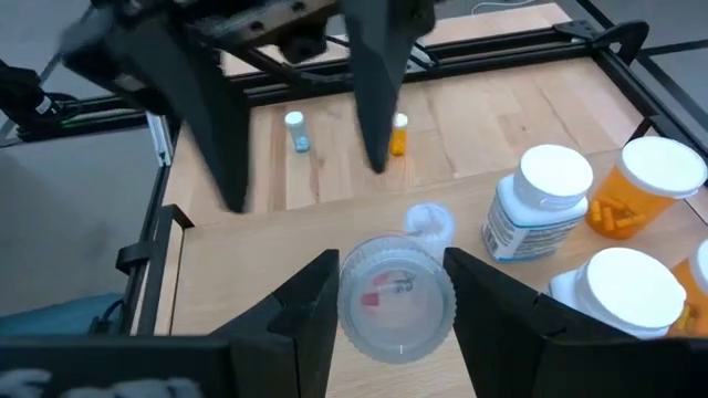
the white bottle at pixel (539, 205) breadth = 5.3 cm.
measured distance the orange bottle at pixel (689, 271) to the white bottle at pixel (539, 205) = 8.3 cm.
the white bottle at pixel (539, 205) longest dimension = 8.8 cm.
the white bottle at pixel (539, 205) depth from viewpoint = 20.5 cm.
